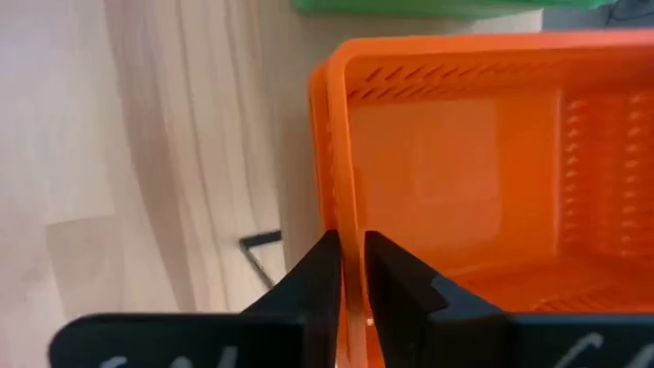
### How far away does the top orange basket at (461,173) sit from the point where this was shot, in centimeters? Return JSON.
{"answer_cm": 18.5}

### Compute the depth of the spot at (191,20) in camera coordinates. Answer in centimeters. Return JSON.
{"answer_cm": 26.5}

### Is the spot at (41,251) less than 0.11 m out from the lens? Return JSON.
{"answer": false}

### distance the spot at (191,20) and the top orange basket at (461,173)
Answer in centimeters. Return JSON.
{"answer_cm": 23.6}

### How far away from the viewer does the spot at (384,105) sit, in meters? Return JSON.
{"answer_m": 0.168}

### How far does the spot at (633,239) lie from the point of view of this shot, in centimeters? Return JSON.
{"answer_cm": 18.3}

